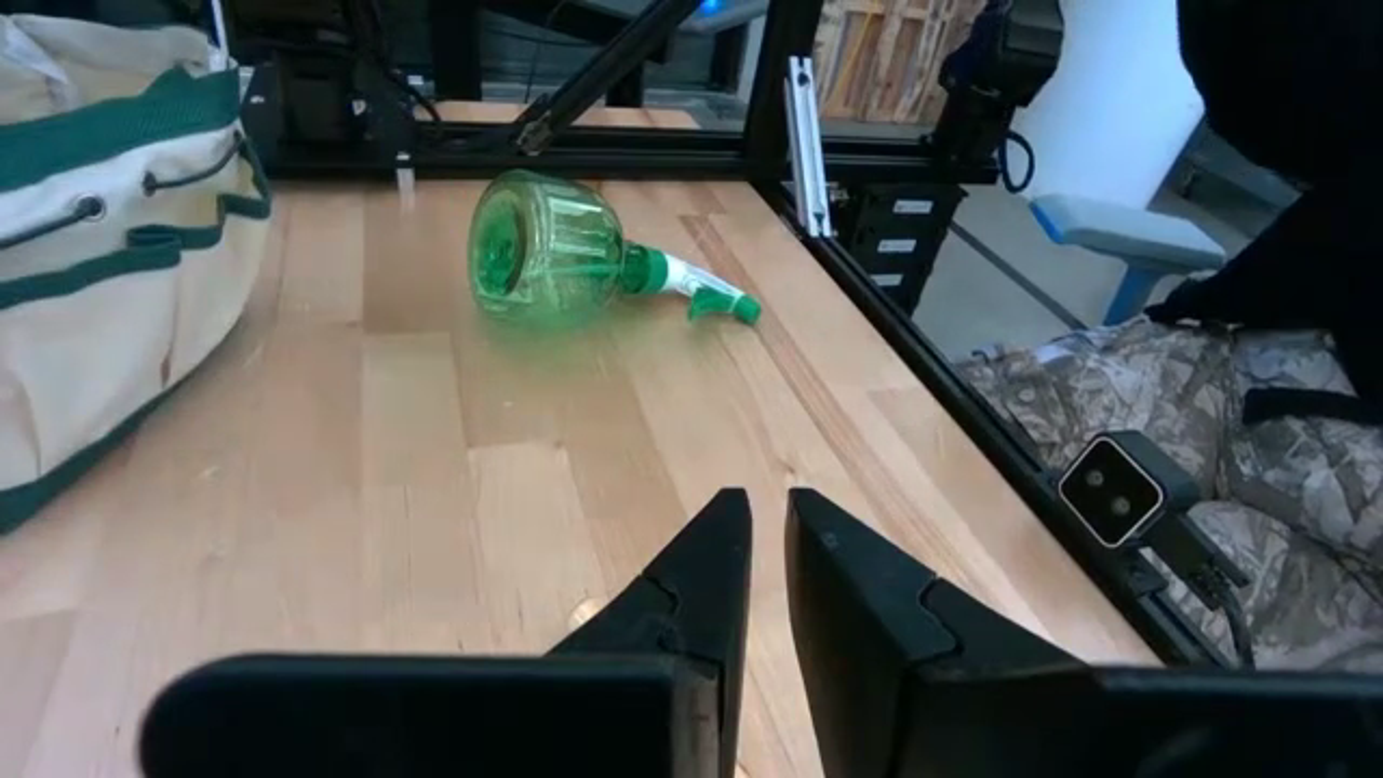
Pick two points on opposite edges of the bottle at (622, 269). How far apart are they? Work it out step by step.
True span ≈ 18.2 cm
Edge pixels: (471, 235), (754, 299)
Span in the image = √((754 - 471)² + (299 - 235)²) = 290 px
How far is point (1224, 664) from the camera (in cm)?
32.2
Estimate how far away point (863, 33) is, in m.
3.394
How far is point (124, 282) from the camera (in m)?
0.268
